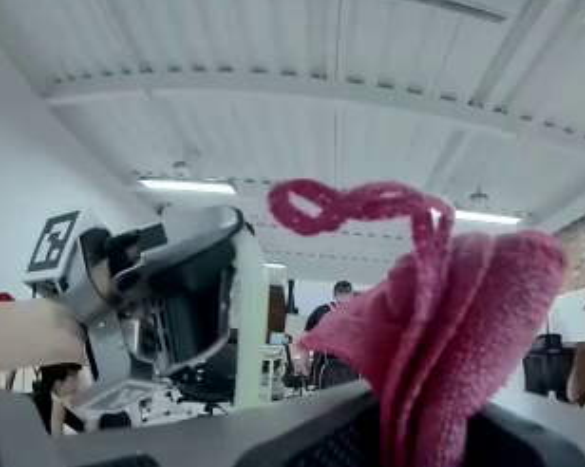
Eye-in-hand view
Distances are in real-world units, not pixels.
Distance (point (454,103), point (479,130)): 0.30 metres.
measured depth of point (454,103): 1.91 metres.
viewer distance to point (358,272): 6.56 metres.
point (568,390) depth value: 1.44 metres.
